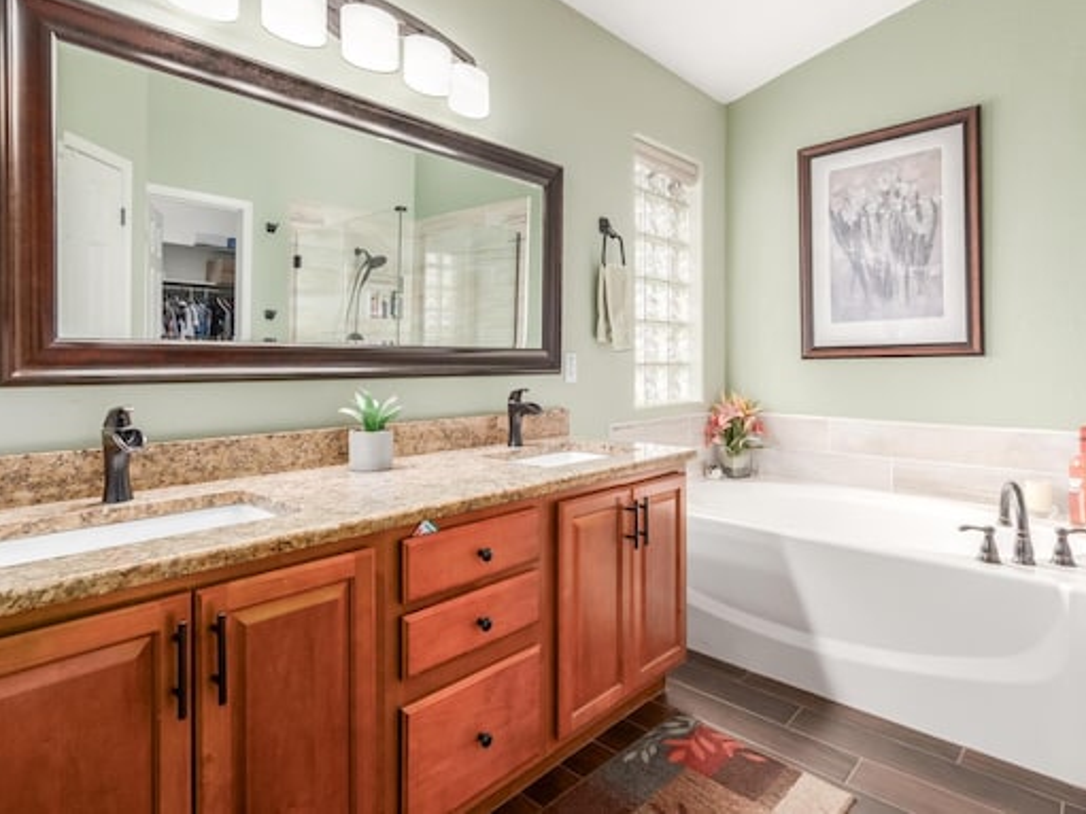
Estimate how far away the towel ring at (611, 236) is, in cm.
289.6
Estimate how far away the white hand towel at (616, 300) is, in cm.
286.9
